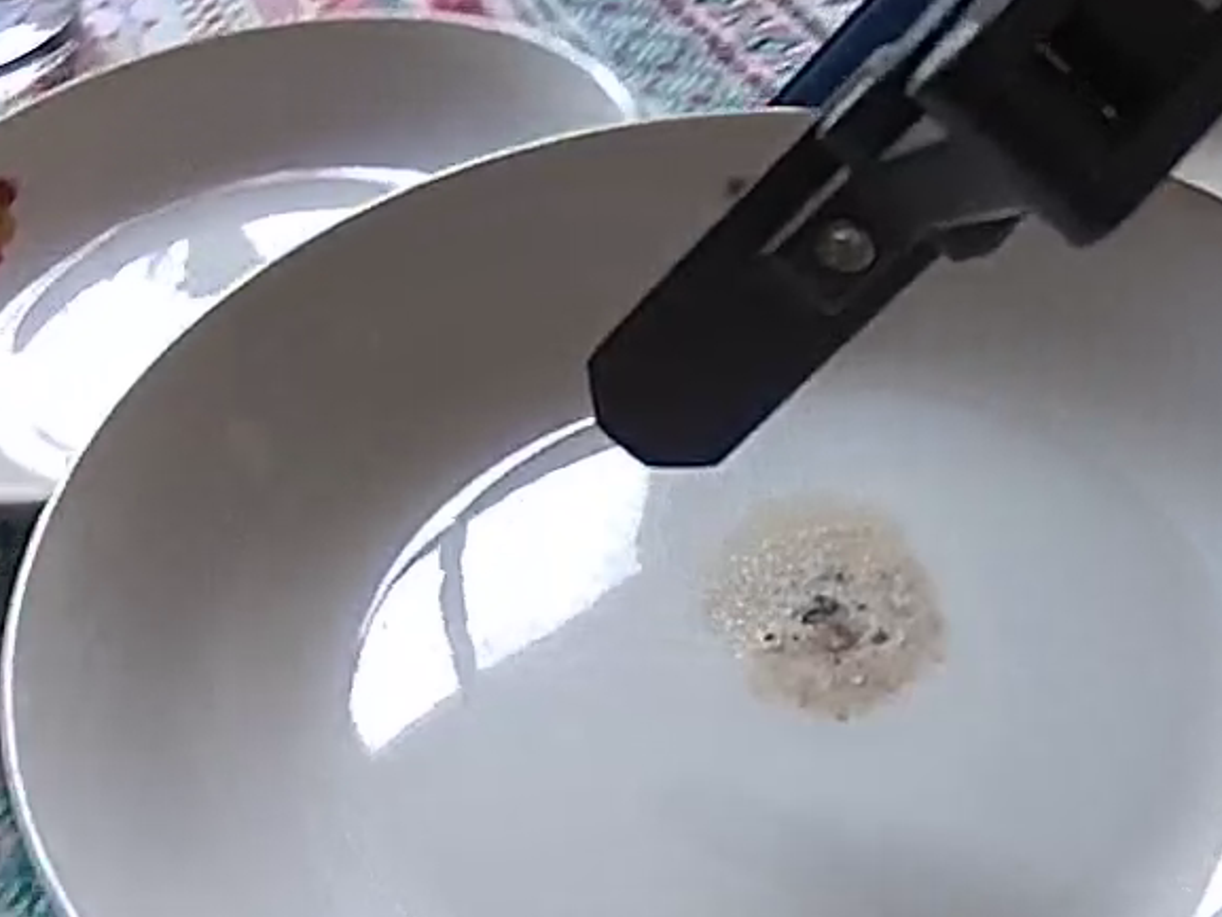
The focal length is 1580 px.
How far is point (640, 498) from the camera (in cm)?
20.7
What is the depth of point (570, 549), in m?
0.204
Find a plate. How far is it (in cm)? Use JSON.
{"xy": [924, 818], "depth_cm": 17.7}
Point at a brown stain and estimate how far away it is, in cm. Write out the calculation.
Position in the image: (831, 608)
Edge pixels: (742, 660), (911, 549)
Apparent size = √((911 − 742)² + (660 − 549)²) = 202 px
Real size ≈ 2.6 cm
Distance = focal length × real size ÷ apparent size = 1580 × 2.6 ÷ 202 = 20.3 cm
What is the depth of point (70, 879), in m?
0.142
